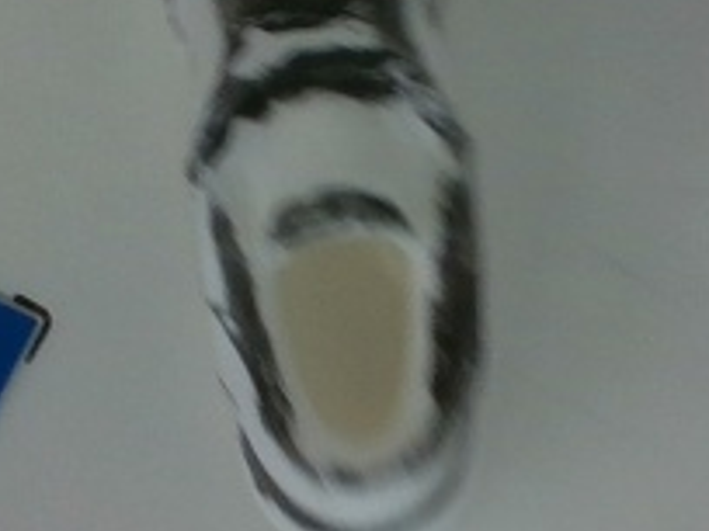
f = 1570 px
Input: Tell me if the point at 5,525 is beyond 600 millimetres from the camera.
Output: no
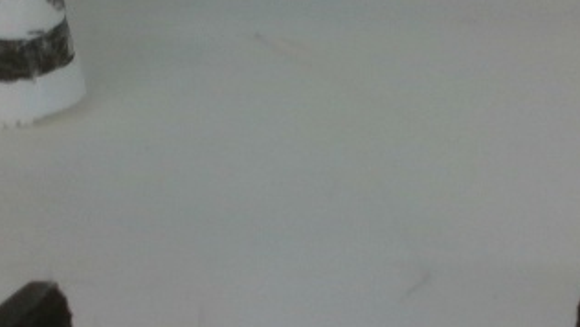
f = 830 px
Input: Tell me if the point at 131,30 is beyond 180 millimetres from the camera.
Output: yes
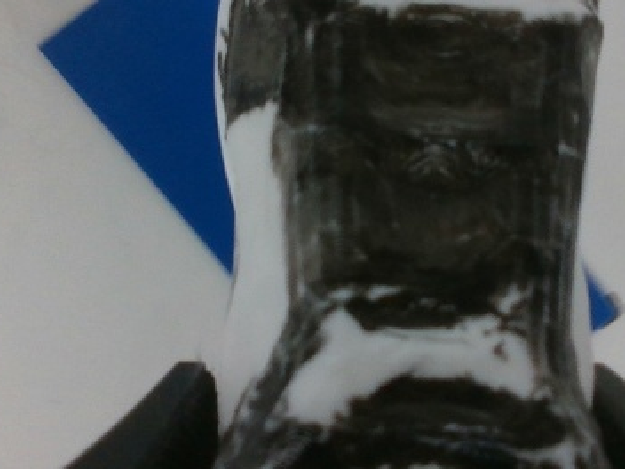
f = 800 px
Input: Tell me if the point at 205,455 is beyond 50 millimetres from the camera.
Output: yes
